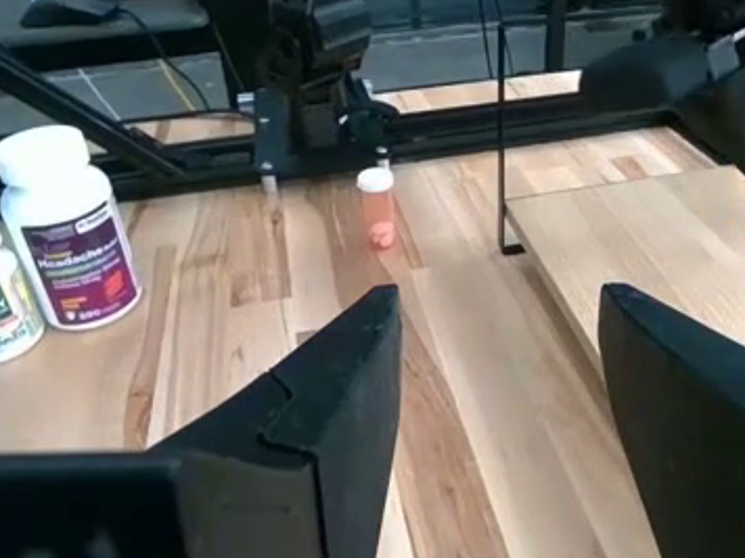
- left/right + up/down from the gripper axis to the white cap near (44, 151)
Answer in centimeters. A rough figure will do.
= left: 26 / down: 6
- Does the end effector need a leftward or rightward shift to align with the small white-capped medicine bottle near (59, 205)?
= left
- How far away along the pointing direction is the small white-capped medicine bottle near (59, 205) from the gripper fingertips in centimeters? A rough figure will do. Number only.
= 29
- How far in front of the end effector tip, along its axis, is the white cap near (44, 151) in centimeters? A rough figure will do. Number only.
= 30
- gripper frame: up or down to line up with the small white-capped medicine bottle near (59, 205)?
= down
